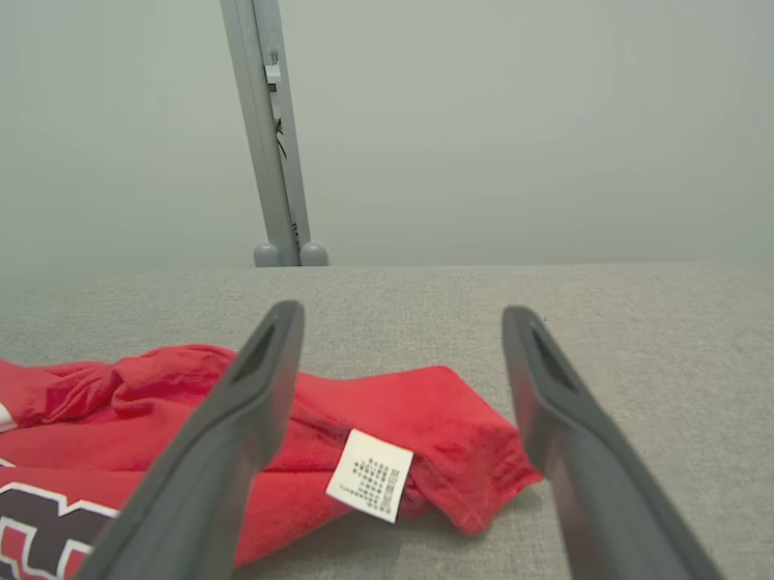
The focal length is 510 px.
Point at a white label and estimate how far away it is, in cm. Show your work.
Pixel: (367, 481)
Edge pixels: (359, 509), (385, 442)
Size in pixels = sqrt((385 - 359)^2 + (509 - 442)^2) = 72 px
Physical size ≈ 2.6 cm
Distance = focal length * physical size / size in pixels = 510 * 2.6 / 72 = 18.4 cm
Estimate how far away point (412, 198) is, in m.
0.694
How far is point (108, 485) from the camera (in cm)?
18.7
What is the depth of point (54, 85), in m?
0.640
